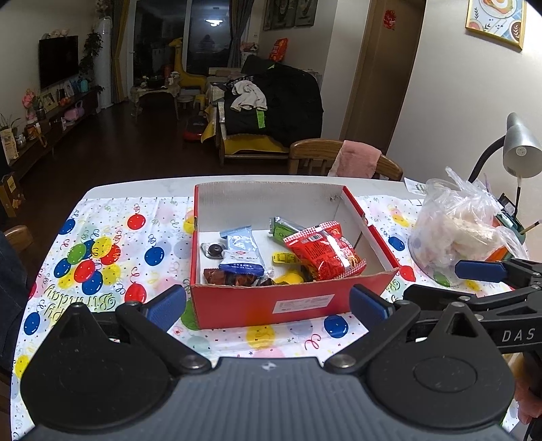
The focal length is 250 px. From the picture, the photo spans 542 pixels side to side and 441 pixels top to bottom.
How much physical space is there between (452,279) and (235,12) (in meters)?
4.956

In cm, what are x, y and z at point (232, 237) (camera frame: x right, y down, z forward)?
(-6.4, 2.0, 45.1)

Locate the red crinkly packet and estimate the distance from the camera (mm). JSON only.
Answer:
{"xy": [324, 251], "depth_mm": 374}

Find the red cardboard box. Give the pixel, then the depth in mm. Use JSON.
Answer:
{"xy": [288, 304], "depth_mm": 316}

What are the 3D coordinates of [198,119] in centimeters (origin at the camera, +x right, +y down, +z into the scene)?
(-82.7, -126.3, 275.9)

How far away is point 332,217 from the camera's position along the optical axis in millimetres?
522

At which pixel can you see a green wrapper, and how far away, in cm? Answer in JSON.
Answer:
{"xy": [283, 229], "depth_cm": 45.8}

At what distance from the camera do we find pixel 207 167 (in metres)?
2.111

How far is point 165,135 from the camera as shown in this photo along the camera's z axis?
257.8 cm

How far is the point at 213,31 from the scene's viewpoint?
3522 mm

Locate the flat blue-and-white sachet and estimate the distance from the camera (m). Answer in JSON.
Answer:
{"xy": [242, 253], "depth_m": 0.406}

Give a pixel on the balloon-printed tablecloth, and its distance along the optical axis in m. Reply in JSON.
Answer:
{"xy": [112, 244], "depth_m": 0.424}

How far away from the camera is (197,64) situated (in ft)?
12.704

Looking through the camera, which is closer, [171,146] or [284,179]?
[284,179]

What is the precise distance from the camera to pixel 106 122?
2.890 meters

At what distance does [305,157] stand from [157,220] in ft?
1.969

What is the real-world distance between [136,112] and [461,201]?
3.820 metres

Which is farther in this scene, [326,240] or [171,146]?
[171,146]

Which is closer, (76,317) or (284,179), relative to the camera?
(76,317)

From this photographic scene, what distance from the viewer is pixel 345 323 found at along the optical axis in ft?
1.205

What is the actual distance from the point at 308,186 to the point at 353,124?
85.11 inches

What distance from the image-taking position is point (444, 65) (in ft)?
2.519
